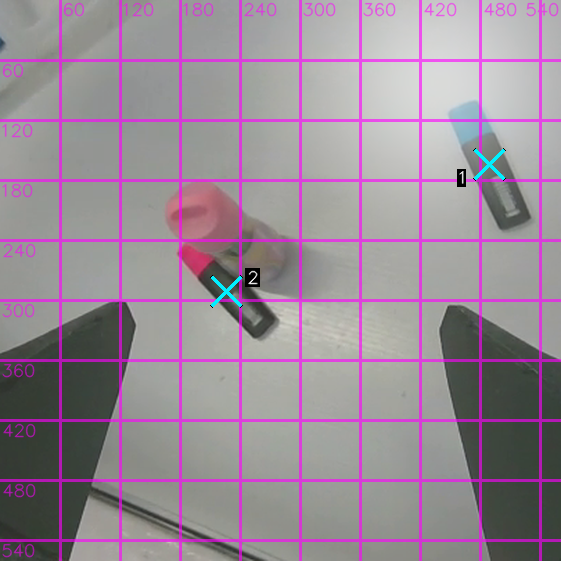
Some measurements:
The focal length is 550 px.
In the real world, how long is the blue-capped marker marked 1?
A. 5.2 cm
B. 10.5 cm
B

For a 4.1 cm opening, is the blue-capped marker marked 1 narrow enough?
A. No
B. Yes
B

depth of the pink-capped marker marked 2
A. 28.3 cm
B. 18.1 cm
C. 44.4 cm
C

